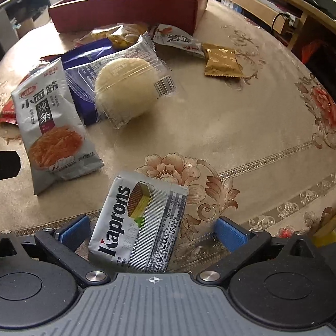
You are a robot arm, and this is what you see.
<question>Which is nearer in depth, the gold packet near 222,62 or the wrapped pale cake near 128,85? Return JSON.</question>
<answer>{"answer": "wrapped pale cake"}</answer>
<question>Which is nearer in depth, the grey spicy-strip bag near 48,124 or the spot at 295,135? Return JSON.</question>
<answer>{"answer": "grey spicy-strip bag near 48,124"}</answer>
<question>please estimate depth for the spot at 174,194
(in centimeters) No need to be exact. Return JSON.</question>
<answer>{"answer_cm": 13}</answer>
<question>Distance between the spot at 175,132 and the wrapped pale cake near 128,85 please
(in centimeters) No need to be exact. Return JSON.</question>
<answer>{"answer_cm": 6}</answer>
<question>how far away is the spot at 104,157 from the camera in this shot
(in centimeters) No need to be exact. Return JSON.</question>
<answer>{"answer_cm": 16}</answer>
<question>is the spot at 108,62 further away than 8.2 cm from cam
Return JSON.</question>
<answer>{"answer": true}</answer>
